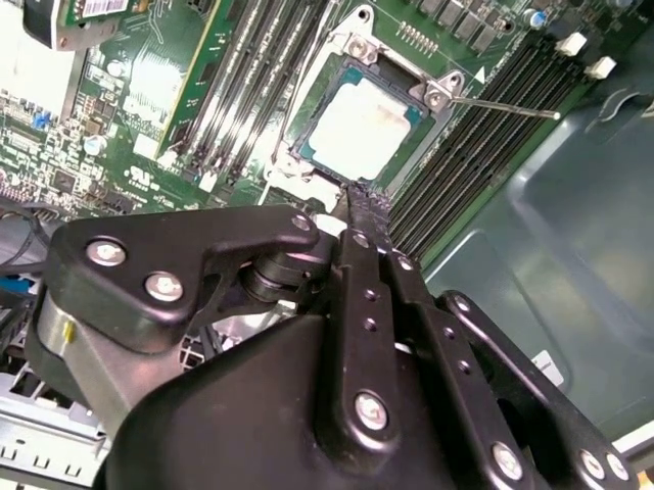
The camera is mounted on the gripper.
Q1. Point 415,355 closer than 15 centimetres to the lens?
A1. Yes

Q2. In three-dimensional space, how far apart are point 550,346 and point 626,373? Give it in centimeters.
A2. 3.3 centimetres

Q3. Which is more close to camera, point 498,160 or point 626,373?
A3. Point 626,373

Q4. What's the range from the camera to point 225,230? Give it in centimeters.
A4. 9.5 centimetres

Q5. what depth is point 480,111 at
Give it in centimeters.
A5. 21.1 centimetres

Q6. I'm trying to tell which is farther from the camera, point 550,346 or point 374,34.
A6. Point 374,34

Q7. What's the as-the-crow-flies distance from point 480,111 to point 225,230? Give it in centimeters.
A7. 17.0 centimetres

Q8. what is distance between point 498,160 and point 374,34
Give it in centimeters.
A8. 9.6 centimetres

